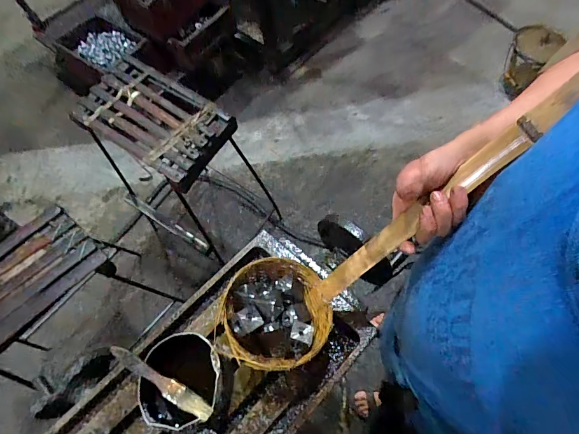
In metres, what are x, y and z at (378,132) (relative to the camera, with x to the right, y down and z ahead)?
(0.455, -0.427, 1.823)

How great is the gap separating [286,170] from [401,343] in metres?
1.287

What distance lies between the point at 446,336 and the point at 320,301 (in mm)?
181

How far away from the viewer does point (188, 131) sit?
3.098 feet

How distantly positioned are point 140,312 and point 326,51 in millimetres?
1613

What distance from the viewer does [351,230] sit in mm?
578

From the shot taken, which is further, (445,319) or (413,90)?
(413,90)

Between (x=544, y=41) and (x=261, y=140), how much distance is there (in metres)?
1.356

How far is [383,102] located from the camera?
6.110 ft

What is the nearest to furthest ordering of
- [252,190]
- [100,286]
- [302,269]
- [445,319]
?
[445,319] → [302,269] → [100,286] → [252,190]

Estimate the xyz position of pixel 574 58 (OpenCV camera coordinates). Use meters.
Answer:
(0.320, -0.177, 0.391)

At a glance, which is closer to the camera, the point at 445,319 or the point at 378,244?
the point at 445,319

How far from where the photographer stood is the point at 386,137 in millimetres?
1801

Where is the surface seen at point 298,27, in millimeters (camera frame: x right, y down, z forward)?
(63, -1160, 2255)

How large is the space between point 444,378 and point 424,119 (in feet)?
5.703

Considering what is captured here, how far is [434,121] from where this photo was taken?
182.4cm

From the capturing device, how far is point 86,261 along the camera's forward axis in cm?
90.8

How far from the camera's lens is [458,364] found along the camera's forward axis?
0.307 meters

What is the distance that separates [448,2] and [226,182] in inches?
69.48

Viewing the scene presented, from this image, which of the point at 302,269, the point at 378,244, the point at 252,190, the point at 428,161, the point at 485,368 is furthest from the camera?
the point at 252,190

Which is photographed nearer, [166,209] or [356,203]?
[356,203]

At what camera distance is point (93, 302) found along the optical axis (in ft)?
4.682

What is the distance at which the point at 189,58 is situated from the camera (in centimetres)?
172.2
